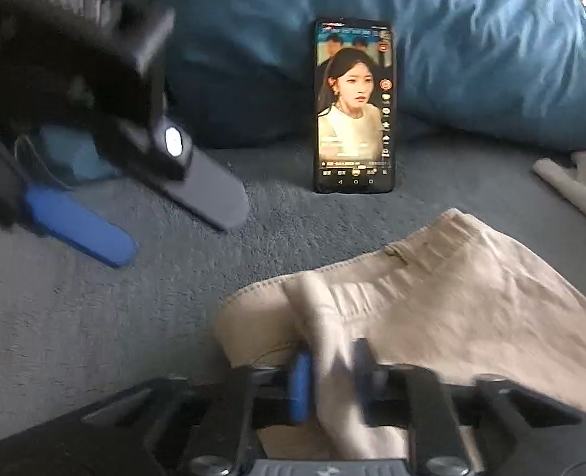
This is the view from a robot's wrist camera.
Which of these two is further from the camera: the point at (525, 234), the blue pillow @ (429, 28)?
The blue pillow @ (429, 28) is the more distant one.
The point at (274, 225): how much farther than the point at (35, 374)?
Around 13.0 cm deeper.
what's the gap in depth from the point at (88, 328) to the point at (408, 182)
About 16.6 cm.
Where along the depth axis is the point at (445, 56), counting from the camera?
Close to 36.5 cm.
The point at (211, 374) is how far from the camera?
Roughly 18.9 cm.
